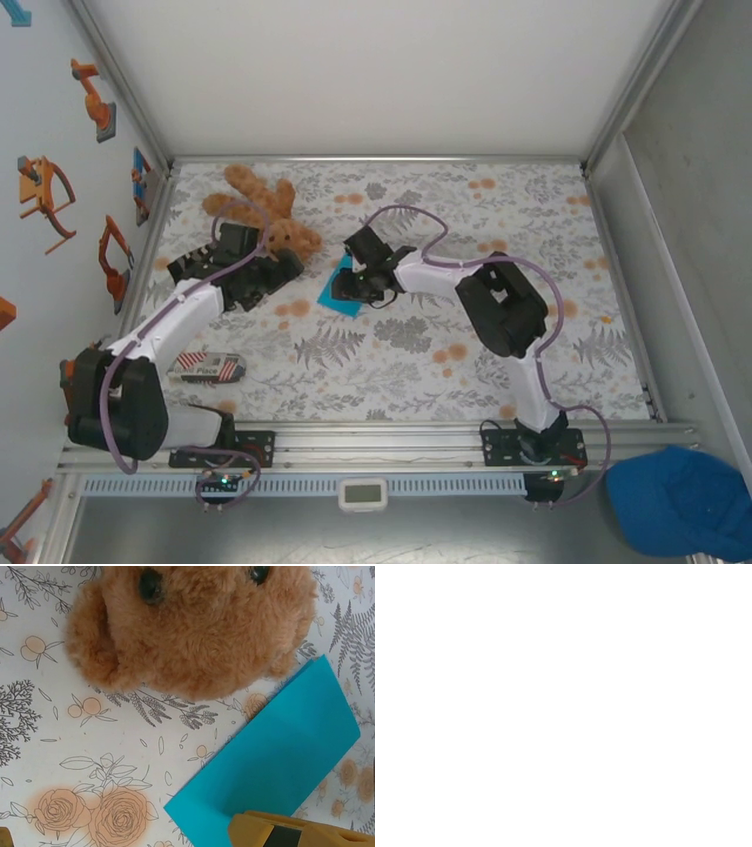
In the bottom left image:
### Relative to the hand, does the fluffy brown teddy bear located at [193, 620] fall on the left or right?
The answer is right.

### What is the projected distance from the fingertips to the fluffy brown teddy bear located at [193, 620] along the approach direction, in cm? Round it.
Estimated 7 centimetres.

